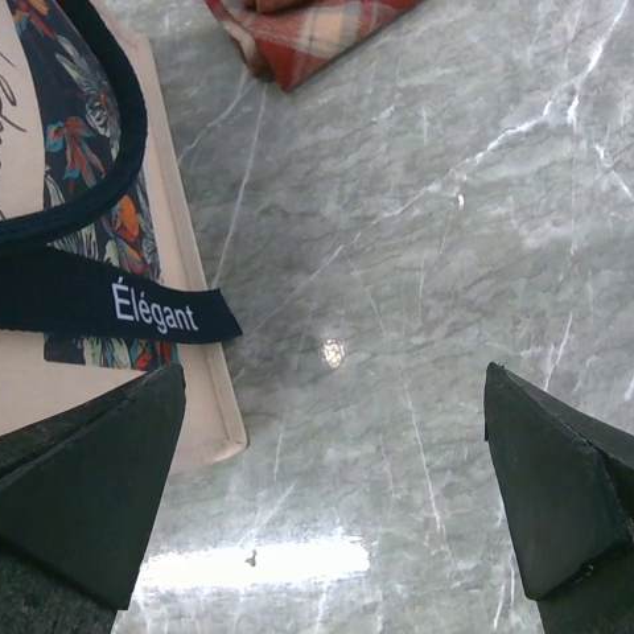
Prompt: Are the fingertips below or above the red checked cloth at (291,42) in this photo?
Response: below

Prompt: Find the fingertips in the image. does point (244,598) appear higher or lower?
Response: lower

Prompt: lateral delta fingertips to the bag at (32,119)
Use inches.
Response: left 5.3 in

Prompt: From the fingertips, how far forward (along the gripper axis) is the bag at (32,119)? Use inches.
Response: 5.0 in

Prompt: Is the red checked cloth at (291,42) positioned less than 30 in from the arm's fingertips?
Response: yes

